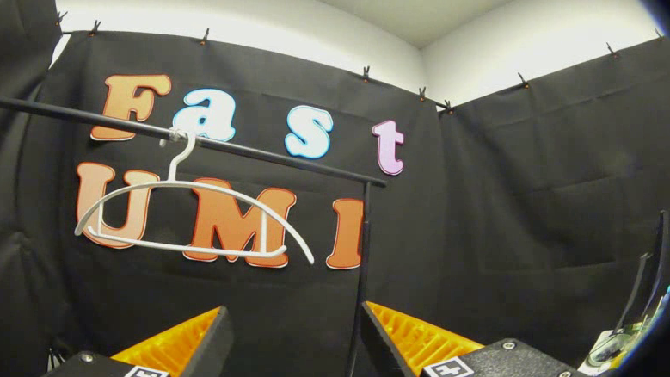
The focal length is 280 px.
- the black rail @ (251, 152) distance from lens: 45.1 cm
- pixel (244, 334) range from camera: 87.2 cm
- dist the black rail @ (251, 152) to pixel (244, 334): 84.0 cm
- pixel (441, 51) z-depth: 229.8 cm
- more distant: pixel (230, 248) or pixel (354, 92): pixel (354, 92)
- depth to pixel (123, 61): 80.9 cm
